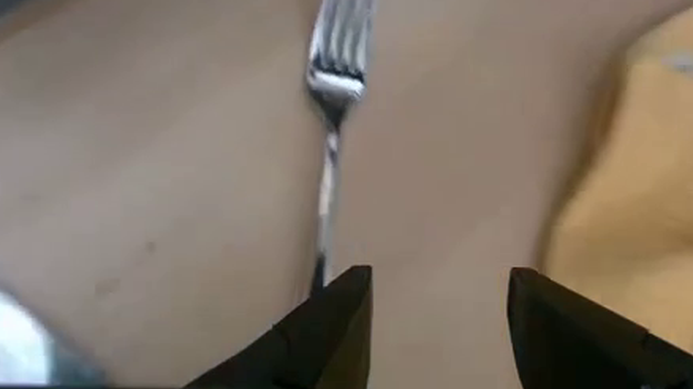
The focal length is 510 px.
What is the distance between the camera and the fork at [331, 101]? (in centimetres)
18.2 centimetres.
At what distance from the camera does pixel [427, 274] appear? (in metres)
Roughly 0.184 metres.
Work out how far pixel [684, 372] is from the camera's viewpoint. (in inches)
2.3 inches from the camera.
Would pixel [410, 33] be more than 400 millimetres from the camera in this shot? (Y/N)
N
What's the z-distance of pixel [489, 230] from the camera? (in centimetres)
19.3 centimetres or so.
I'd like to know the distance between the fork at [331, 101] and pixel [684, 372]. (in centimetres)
Approximately 14.2 centimetres.
